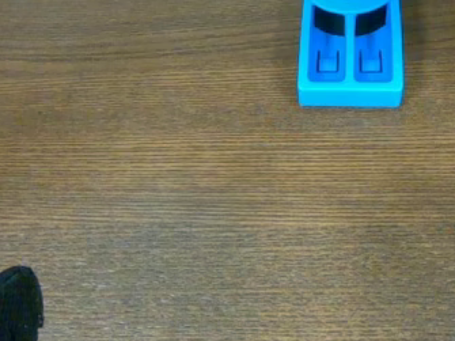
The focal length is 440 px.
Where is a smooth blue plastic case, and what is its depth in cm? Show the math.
Location: (352, 57)
Endpoints: (303, 10), (399, 10)
Apparent span = 399 − 303 = 96 px
Real span ≈ 5.1 cm
Distance = focal length × real span / apparent span = 440 × 5.1 / 96 = 23.4 cm
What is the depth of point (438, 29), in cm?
25.5
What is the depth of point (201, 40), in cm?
27.8
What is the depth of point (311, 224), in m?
0.205
